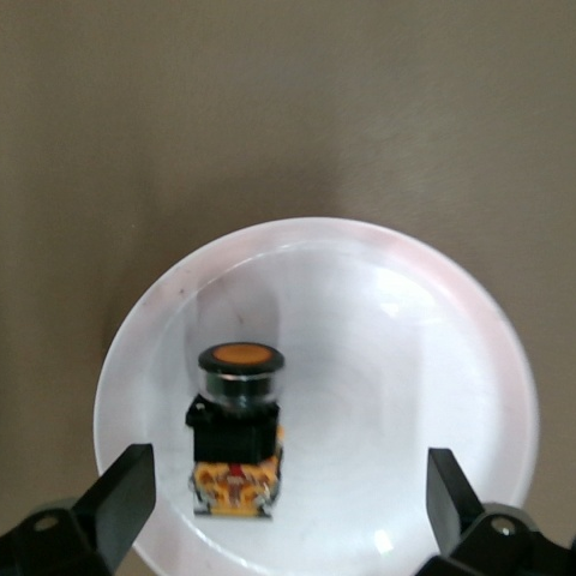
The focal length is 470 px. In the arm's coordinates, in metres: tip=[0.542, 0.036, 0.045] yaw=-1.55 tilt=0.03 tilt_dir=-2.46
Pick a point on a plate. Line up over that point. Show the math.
Plate: pixel (407, 363)
Going straight down, the gripper lands at: (298, 410)
Offset right in the image ≈ 0.048 m
Offset up in the image ≈ 0.022 m
Image right, in the arm's axes = (cos(yaw), sin(yaw)) = (cos(-1.55), sin(-1.55)) = (0.021, -1.000)
Image up, in the arm's axes = (-sin(yaw), cos(yaw)) = (1.000, 0.021)
Move = offset right × image right + offset up × image up = 0.048 × (0.021, -1.000) + 0.022 × (1.000, 0.021) = (0.023, -0.048) m
Goal = tip + move = (0.542, 0.036) + (0.023, -0.048) = (0.565, -0.012) m
Distance to move = √(0.023² + (-0.048)²) = 0.053 m
Already lined up (within 0.02 m)? 0.053 ≥ 0.02, so no
